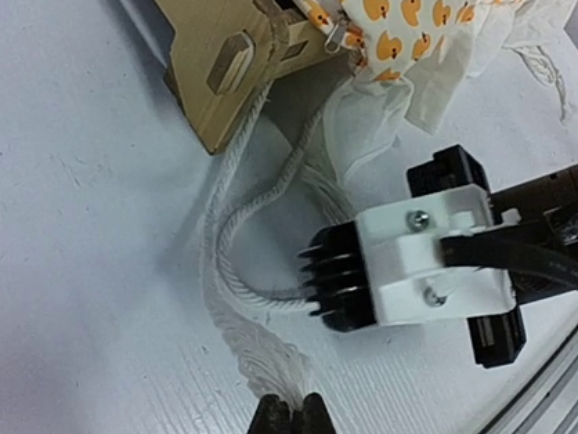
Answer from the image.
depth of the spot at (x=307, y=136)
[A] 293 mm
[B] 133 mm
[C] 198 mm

[A]

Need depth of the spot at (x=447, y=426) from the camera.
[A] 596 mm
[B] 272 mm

[B]

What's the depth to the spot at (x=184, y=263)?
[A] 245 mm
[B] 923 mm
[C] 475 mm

[A]

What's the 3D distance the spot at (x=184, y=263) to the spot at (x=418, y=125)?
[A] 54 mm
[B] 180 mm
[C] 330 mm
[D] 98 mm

[B]

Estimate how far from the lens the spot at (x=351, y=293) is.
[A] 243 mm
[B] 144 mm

[B]

